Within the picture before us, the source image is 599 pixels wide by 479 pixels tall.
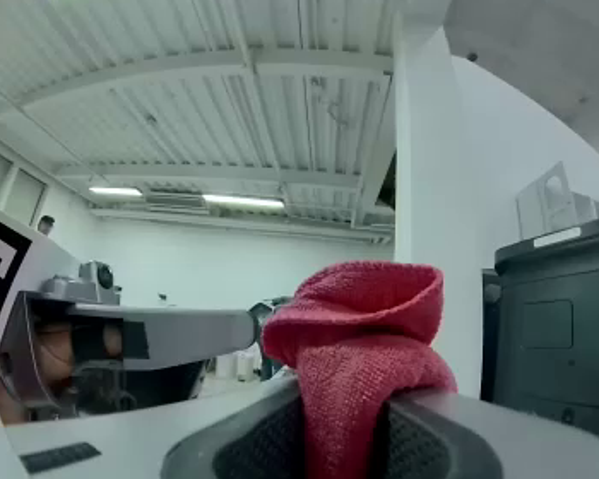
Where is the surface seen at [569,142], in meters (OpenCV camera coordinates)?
(3.029, -1.167, 1.905)

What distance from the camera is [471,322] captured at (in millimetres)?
651

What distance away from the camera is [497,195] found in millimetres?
1810

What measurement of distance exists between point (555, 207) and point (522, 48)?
372.2cm

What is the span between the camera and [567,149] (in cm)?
187.5

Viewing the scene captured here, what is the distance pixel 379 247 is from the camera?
13.786 feet

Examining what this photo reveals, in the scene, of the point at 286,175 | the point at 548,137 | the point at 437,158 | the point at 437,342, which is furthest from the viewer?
the point at 286,175

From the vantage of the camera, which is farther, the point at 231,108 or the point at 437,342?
the point at 231,108

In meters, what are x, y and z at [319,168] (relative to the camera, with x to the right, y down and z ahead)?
(0.248, -0.942, 3.346)

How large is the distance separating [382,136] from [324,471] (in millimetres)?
2506

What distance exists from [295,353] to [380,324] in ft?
0.116

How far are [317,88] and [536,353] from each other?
2382 millimetres

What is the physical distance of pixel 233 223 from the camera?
173.86 inches

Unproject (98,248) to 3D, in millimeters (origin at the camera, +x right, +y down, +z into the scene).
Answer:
(-4178, 168, 4782)

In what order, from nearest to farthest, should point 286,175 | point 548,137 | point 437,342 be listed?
1. point 437,342
2. point 548,137
3. point 286,175

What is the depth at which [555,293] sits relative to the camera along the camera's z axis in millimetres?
470

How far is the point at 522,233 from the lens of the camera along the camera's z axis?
1.626 m

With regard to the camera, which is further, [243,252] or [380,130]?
[243,252]

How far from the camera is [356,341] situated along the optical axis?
0.085 m

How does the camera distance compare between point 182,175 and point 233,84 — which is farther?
point 182,175

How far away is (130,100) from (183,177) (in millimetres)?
1333

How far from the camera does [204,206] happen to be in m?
4.371

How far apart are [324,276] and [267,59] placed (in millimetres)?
2176
